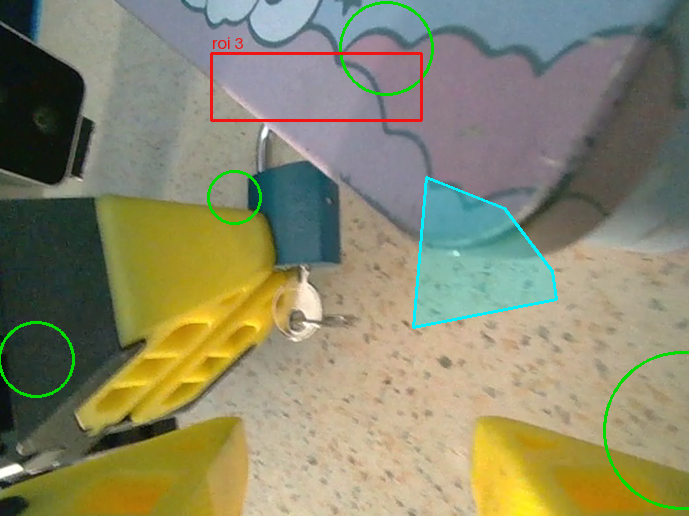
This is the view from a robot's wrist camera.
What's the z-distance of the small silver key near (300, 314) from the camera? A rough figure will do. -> about 5 inches
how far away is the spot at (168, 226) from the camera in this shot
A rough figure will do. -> about 5 inches
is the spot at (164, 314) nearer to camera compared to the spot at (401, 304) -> yes
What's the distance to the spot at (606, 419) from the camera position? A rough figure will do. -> about 4 inches
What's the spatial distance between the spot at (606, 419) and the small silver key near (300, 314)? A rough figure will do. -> about 3 inches
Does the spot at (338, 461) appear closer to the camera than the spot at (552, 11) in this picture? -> no
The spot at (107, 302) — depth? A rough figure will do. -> about 4 inches
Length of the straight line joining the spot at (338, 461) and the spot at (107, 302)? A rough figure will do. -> about 4 inches
